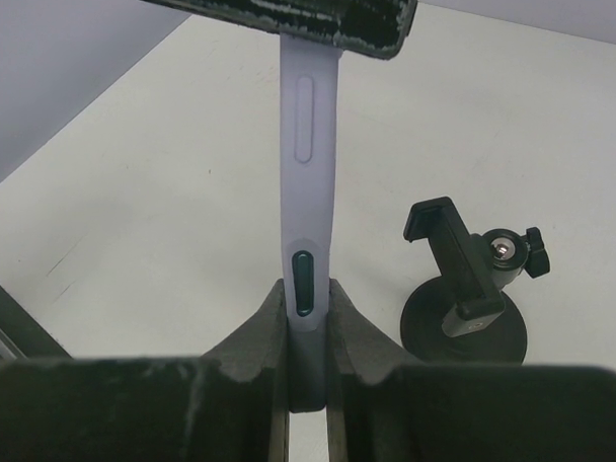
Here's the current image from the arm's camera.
the depth at the phone stand located at 465,297? No need to be exact.
Answer: 21 centimeters
Please estimate how far the spot at 257,145 lies from the phone stand located at 465,297. No need to be exact.
Answer: 40 centimeters
Check if the spot at 377,285 is closer to camera than the spot at 460,99.
Answer: yes
